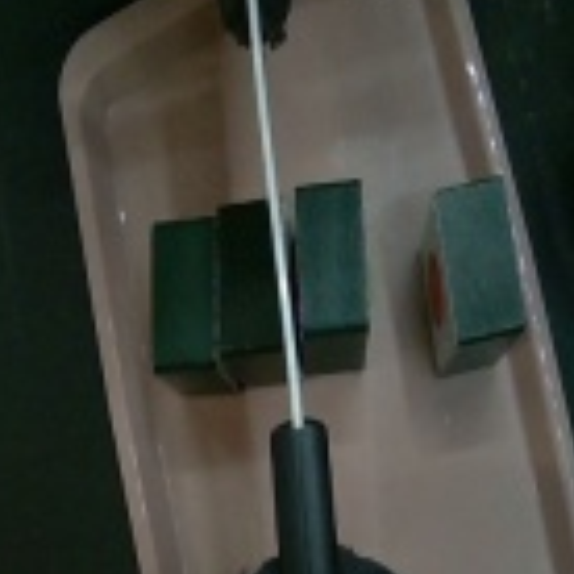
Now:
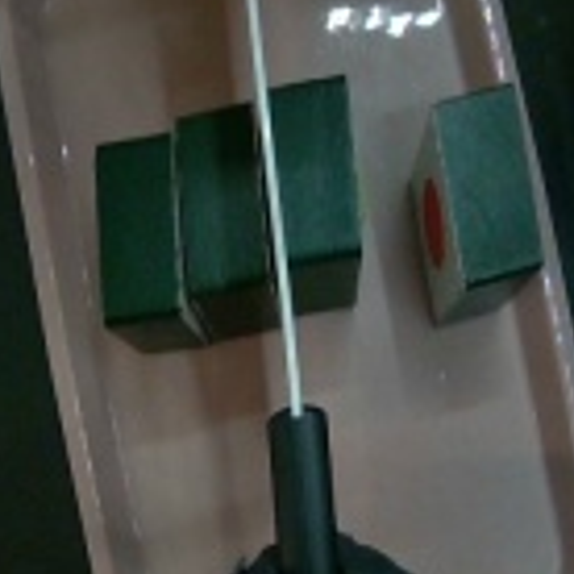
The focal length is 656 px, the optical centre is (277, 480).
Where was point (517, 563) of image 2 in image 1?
out of view
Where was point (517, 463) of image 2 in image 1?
[513, 495]
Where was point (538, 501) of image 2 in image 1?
[531, 528]
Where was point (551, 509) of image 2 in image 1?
[543, 536]
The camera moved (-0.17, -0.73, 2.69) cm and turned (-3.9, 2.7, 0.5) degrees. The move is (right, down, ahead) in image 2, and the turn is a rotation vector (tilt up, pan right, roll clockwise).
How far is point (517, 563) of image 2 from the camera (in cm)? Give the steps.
Match in image 1: out of view, so can't triangulate
Estimated depth ≈ 17.0 cm
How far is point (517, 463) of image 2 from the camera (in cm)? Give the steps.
Match in image 1: (513, 495)
Lens distortion: small
With the camera's turn undone = (513, 495) rotated by (3.9, -2.7, -0.5) degrees = (479, 449)
Disparity in x = 479 - 517 = -38 px
Pixels from centre = 479 - 277 = 202 px
Depth = (focal length × move right - pixels from centre × move ahead) / disparity = (656 × (-0.17) - 202 × 2.69) / (-38) = (-111.52 - 543.38) / (-38) = -654.9 / (-38) = 17.2 cm
